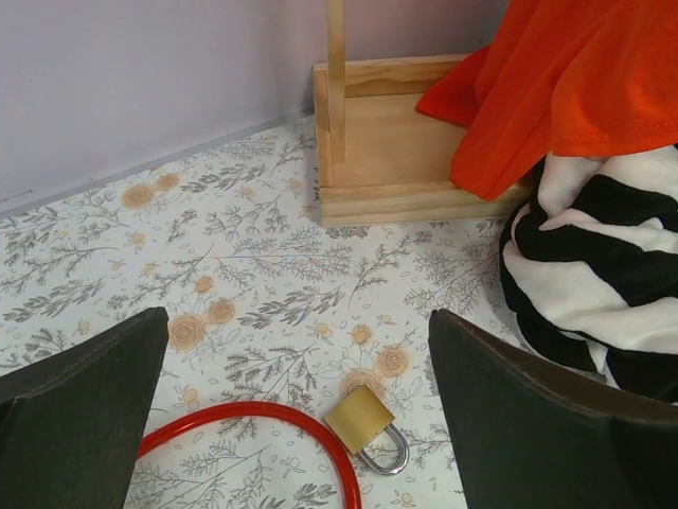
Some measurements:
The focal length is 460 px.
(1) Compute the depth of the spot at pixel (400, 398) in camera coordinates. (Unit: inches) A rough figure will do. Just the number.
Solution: 16
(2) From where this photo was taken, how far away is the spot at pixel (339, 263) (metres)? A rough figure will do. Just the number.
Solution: 0.49
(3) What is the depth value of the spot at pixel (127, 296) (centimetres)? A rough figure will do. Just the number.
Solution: 47
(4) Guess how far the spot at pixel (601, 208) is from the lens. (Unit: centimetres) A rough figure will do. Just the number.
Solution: 40
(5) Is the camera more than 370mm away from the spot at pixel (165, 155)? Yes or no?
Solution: yes
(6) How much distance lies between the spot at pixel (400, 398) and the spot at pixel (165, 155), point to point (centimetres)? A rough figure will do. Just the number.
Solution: 42
